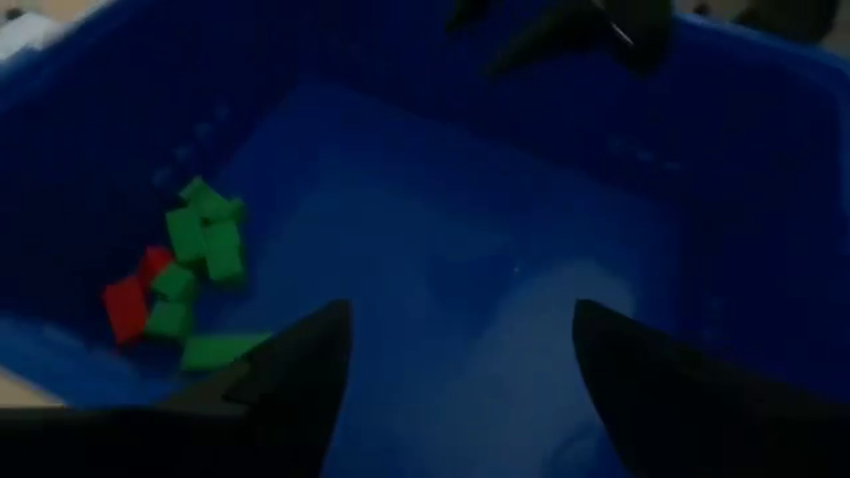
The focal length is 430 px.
Input: Going by the picture from the wrist, should the gripper shift up or shift down to point at the greenish rectangular block at pixel (169,324)?
Output: Down
Input: I need the distance between the fingertips and the red block at pixel (122,296).
Output: 15.7 in
Input: How far would the fingers have to move in a straight line to touch the green block at pixel (175,283)?
Output: 14.4 in
Input: How much lateral travel brings the tool tip in line with the greenish rectangular block at pixel (169,324)?
Output: Left by 9.2 in
